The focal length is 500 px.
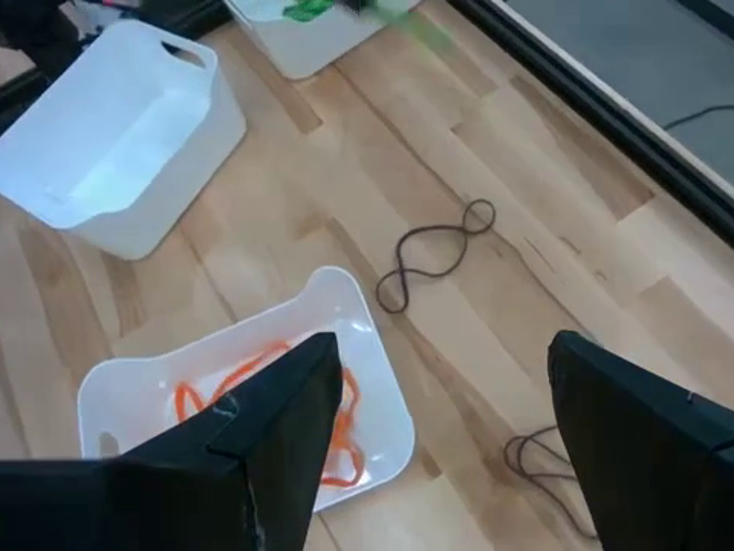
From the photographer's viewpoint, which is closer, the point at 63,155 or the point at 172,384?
the point at 172,384

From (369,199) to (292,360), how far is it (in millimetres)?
359

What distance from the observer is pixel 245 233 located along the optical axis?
0.454 meters

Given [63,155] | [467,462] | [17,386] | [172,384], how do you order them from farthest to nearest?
1. [63,155]
2. [17,386]
3. [172,384]
4. [467,462]

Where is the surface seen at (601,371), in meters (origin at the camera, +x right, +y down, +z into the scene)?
(0.040, 0.016, 0.082)

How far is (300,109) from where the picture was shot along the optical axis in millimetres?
499

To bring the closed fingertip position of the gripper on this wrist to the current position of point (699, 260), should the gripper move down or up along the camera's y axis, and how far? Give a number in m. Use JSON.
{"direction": "up", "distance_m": 0.029}

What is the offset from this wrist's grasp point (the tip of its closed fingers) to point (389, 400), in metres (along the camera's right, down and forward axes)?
(-0.002, 0.073, 0.255)

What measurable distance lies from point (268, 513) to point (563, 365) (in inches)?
2.37

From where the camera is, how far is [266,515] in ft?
0.213

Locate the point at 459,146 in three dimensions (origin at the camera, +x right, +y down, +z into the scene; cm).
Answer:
(8.4, -11.6, 44.1)

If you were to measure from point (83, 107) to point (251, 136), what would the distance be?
0.511ft

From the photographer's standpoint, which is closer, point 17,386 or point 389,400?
point 389,400

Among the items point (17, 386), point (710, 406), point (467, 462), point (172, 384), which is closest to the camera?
point (710, 406)

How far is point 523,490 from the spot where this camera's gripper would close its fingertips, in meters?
0.264

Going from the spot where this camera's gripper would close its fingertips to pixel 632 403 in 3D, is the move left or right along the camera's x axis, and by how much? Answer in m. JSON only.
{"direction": "right", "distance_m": 0.021}

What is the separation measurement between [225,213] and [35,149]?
177mm

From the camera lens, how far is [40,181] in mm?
480

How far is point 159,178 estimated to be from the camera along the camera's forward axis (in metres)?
0.430

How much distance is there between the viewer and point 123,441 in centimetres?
34.9

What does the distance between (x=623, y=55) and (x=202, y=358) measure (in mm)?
1572

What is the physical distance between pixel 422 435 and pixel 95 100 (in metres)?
0.434

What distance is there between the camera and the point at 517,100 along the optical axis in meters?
0.447

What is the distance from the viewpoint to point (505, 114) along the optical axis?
444 mm

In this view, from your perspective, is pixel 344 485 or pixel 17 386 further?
pixel 17 386

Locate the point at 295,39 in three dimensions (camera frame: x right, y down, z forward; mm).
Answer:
(-65, -221, 470)

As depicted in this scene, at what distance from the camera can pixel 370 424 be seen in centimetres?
35.8
